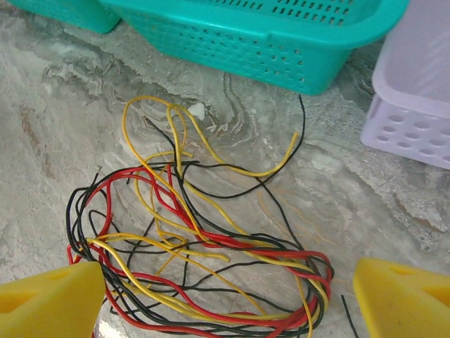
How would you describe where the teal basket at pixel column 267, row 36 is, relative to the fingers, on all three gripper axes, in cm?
right: 2; up: 7; forward: 10
